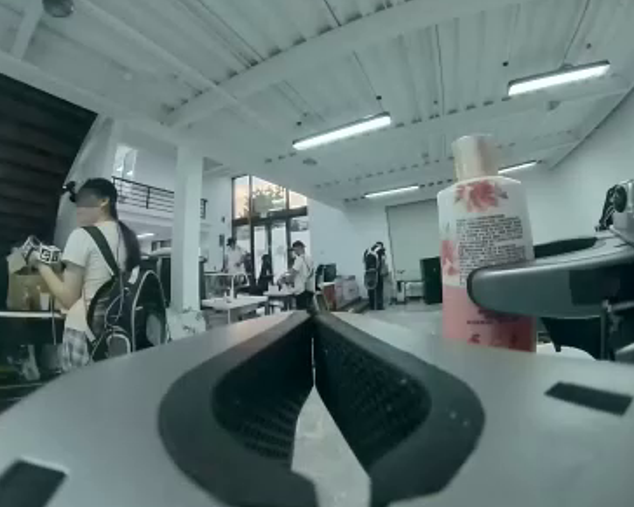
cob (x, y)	no cob in view
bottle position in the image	(485,244)
